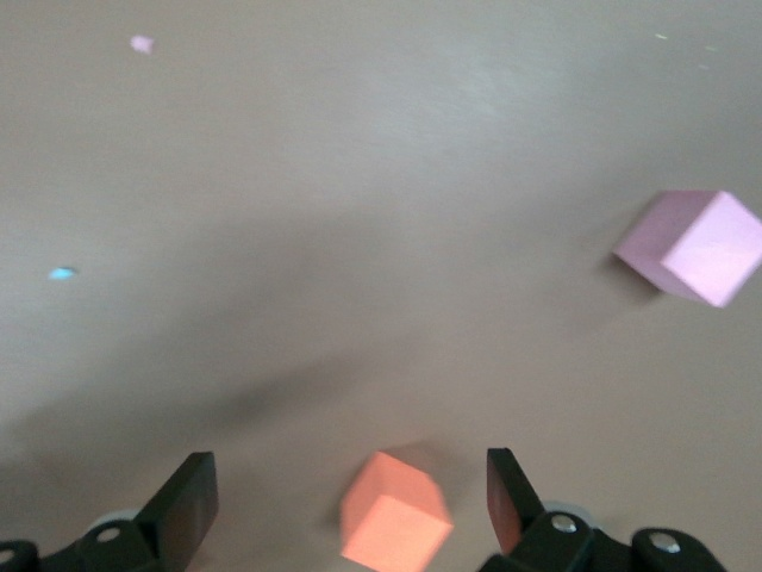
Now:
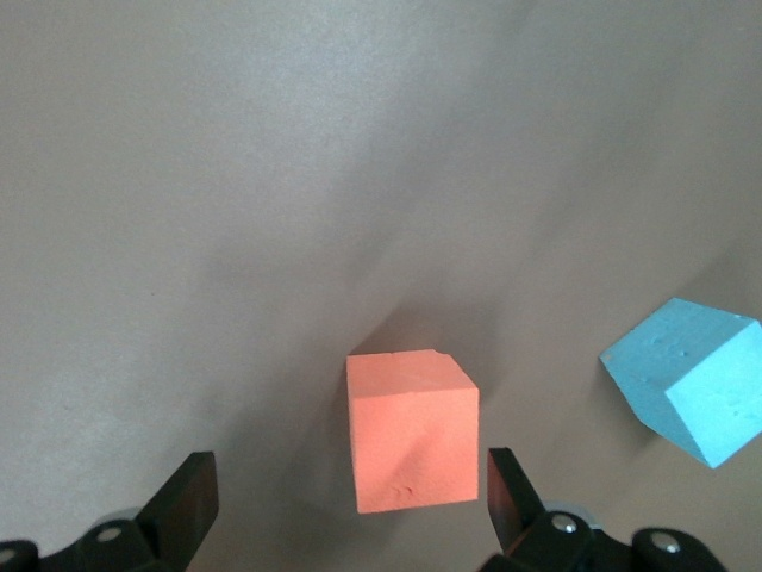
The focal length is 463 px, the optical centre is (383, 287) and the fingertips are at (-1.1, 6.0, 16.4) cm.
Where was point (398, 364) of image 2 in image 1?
[406, 475]
